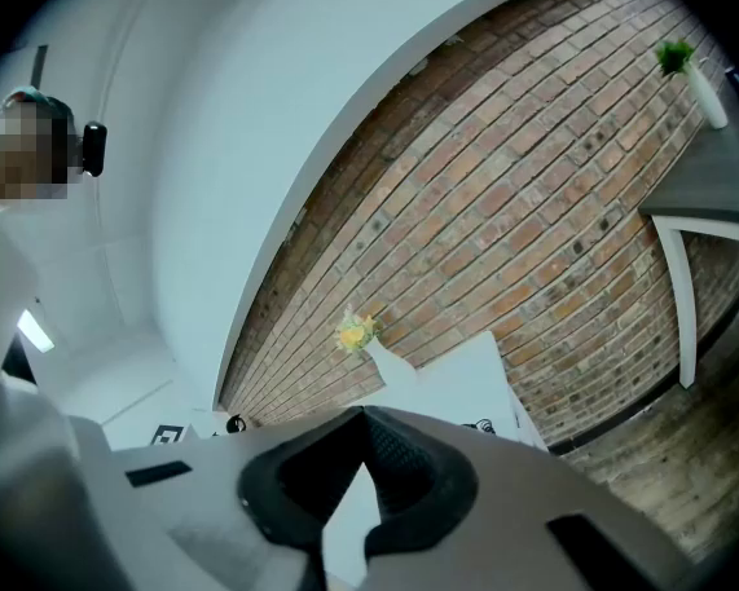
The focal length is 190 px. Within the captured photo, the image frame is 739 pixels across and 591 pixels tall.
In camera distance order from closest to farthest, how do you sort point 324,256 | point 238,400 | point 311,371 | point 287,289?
1. point 324,256
2. point 287,289
3. point 311,371
4. point 238,400

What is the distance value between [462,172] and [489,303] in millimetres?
341

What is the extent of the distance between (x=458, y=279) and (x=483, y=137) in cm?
36.8

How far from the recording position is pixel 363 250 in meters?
0.58

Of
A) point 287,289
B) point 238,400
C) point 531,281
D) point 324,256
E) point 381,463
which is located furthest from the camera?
point 238,400

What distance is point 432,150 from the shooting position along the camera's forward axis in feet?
1.39

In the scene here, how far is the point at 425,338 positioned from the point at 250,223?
2.194 ft

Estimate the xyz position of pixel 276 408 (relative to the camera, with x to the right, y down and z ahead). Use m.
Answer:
(-0.660, 0.791, 1.184)

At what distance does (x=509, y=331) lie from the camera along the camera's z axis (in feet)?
1.55

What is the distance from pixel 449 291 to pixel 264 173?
2.062 feet

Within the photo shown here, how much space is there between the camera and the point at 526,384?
48.2cm

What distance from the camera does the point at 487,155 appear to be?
377mm

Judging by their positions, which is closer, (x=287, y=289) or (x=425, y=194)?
(x=425, y=194)

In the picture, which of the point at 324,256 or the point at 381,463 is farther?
the point at 324,256

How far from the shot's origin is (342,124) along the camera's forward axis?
40.1 cm

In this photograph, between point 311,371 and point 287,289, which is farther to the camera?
point 311,371

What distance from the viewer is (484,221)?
42.9 cm

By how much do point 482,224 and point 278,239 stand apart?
0.61 meters

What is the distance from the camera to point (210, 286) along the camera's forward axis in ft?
2.57

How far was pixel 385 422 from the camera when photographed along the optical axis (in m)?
0.08

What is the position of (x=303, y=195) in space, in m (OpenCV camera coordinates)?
(-0.195, -0.297, 0.535)

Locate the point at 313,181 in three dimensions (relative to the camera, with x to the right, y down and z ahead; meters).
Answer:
(-0.160, -0.332, 0.517)

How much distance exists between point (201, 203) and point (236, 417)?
1622 millimetres
